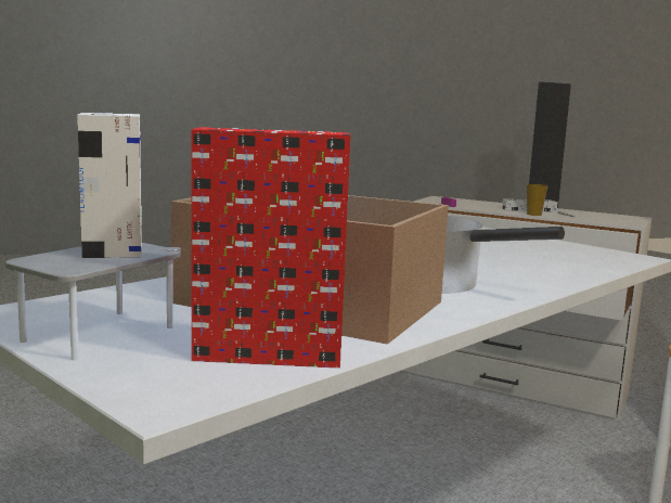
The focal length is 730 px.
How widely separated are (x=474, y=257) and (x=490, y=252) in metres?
0.380

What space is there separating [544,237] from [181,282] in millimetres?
606

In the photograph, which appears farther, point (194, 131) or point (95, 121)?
point (95, 121)

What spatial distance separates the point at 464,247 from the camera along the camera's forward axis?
133.0 centimetres

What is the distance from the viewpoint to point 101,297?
1.217m

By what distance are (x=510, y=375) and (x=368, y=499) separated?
0.881 metres

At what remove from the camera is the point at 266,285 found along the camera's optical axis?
92.5 cm

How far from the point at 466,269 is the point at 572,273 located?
31.7 centimetres

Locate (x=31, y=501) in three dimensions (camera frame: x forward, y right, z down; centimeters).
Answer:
(179.1, -75.1, 61.8)

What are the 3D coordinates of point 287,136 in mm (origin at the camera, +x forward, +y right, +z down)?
(886, -58, -140)

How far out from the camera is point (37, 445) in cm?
207.3

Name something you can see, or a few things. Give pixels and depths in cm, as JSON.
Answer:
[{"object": "box", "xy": [110, 184], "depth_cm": 98.2}]

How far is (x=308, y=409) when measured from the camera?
7.874ft

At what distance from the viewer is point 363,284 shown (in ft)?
3.437

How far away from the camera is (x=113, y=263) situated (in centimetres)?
96.9

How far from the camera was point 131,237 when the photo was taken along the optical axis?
1004 millimetres
